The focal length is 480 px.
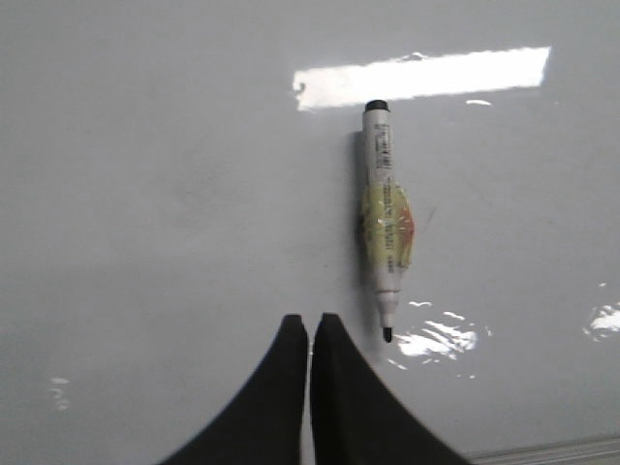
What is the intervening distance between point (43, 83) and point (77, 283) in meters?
0.114

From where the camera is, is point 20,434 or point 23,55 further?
point 23,55

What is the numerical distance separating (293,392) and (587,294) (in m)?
0.252

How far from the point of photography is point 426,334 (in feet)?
0.863

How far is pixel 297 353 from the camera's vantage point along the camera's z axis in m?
0.093

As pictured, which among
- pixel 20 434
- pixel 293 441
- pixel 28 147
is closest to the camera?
pixel 293 441

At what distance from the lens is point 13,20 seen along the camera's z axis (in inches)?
10.85

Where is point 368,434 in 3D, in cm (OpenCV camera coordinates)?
(0.8, 3.1, 6.8)

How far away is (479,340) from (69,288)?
223 millimetres

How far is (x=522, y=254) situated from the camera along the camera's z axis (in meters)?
0.274

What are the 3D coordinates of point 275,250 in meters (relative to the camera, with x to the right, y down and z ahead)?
(-0.020, 0.021, 0.266)

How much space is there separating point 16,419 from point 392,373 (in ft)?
0.638

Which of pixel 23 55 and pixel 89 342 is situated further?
pixel 23 55

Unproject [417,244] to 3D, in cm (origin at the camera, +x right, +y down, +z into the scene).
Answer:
(6.0, 1.8, 27.0)

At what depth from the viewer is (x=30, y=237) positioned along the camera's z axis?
0.847 feet

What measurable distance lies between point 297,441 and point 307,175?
0.211m

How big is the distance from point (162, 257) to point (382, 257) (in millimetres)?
119

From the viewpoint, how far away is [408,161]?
0.277m

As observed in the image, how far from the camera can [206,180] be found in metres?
0.269

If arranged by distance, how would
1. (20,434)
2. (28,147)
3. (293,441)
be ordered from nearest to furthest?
(293,441), (20,434), (28,147)

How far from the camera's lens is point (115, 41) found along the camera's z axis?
0.278 metres

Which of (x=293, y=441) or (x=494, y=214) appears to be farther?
(x=494, y=214)

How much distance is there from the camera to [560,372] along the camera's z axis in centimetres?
26.5
